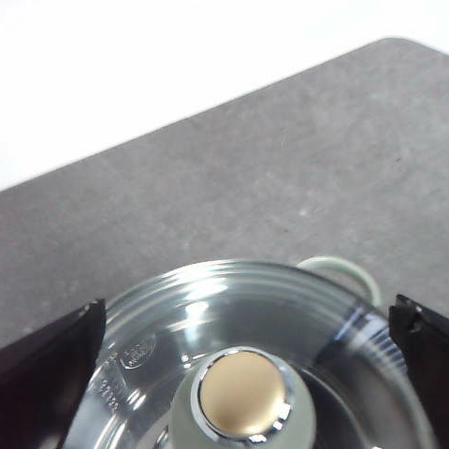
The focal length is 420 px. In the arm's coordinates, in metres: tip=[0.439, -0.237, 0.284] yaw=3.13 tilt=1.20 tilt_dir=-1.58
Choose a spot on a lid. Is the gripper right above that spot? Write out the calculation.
Lid: pixel (198, 311)
Where the gripper would land: (252, 413)
Offset right in the picture ≈ -0.039 m
Offset up in the picture ≈ 0.109 m
Picture right, in the arm's axes = (cos(yaw), sin(yaw)) = (cos(3.13), sin(3.13)) = (-1.000, 0.012)
Picture up, in the arm's axes = (-sin(yaw), cos(yaw)) = (-0.012, -1.000)
Move = offset right * picture right + offset up * picture up = -0.039 * (-1.000, 0.012) + 0.109 * (-0.012, -1.000) = (0.038, -0.109) m
Target = tip + move = (0.439, -0.237) + (0.038, -0.109) = (0.477, -0.346) m
Length of the move = sqrt(0.038^2 + (-0.109)^2) = 0.115 m
Lined up (within 0.02 m)? 0.115 >= 0.02, so no
